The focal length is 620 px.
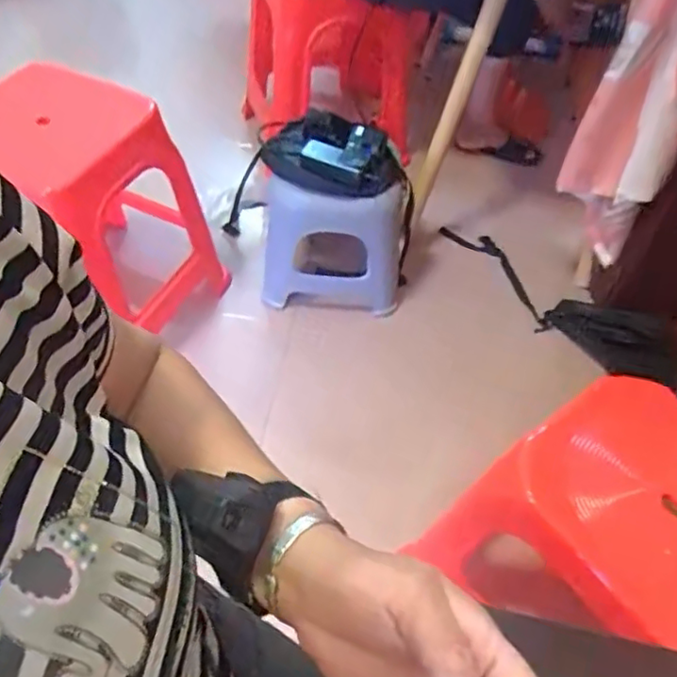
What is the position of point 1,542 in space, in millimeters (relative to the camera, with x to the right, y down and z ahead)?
(-117, 71, 213)

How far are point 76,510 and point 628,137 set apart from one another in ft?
3.91

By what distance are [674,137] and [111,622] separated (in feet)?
3.86

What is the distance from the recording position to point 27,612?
0.21 m

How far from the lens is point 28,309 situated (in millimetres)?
254

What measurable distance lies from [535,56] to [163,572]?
5.955 ft

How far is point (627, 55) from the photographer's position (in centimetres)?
103.1

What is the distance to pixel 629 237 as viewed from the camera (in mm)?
1319

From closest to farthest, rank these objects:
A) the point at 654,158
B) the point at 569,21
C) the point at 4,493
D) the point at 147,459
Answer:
1. the point at 4,493
2. the point at 147,459
3. the point at 654,158
4. the point at 569,21

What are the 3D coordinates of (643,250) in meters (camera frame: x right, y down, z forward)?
(0.654, -0.189, 1.323)

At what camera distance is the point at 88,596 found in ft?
0.76

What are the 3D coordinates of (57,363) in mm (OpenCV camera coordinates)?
(-123, 11, 270)

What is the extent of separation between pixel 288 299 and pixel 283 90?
51.4 cm

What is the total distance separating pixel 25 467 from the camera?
0.741 ft

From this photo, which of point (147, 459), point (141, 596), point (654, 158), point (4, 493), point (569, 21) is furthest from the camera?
point (569, 21)

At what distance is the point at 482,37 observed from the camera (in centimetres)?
133.2

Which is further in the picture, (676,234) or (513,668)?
(676,234)

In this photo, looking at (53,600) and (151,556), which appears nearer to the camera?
(53,600)

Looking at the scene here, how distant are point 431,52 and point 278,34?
43.0 centimetres

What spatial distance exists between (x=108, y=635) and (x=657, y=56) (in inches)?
42.90

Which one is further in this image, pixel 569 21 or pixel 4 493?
pixel 569 21

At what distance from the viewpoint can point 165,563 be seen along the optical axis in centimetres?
26.4

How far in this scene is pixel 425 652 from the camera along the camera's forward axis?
261mm
